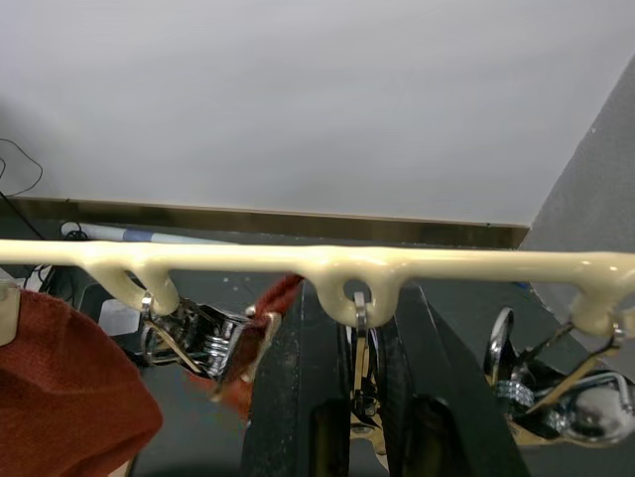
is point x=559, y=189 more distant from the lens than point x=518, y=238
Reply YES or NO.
NO
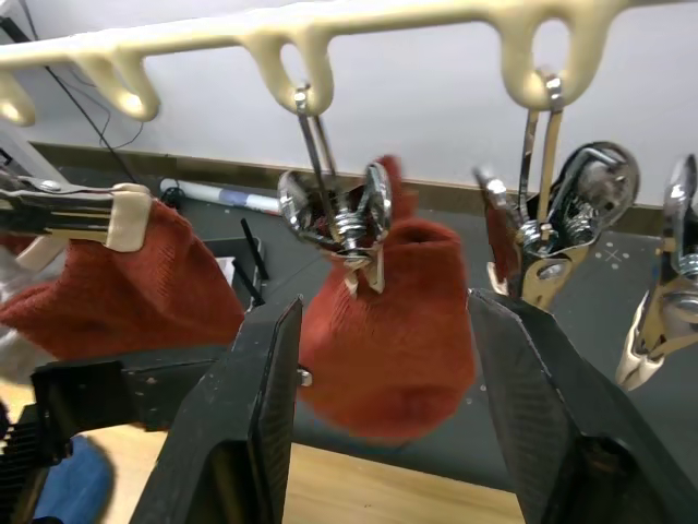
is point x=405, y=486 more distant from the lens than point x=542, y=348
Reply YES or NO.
YES
